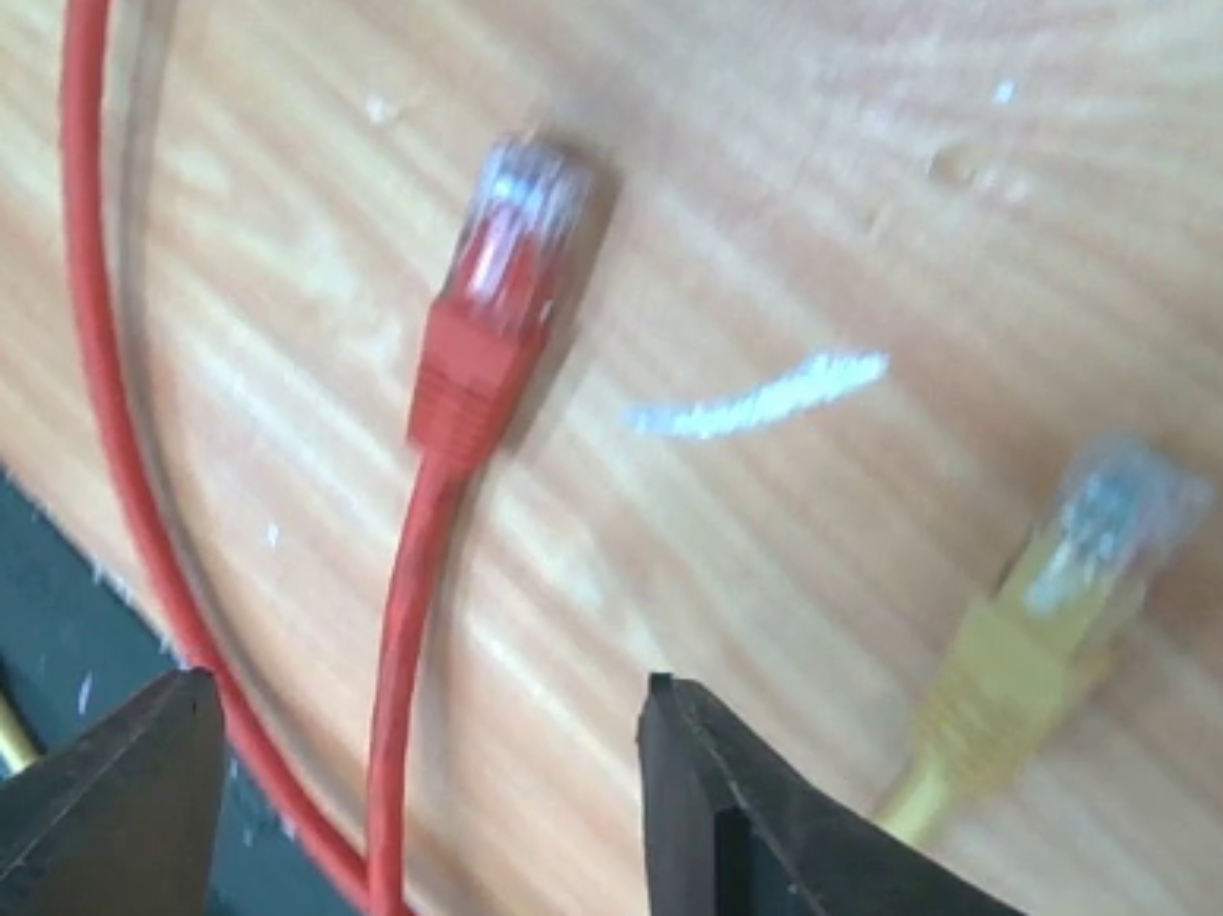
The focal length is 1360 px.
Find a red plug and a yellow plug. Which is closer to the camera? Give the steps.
Red plug: pixel (513, 260), depth ≈ 15.9 cm
Yellow plug: pixel (1025, 671), depth ≈ 13.9 cm
Comparison: 13.9 < 15.9
Closer: yellow plug
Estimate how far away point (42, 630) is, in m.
0.264
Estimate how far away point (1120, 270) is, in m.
0.131
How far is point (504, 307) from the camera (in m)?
0.163
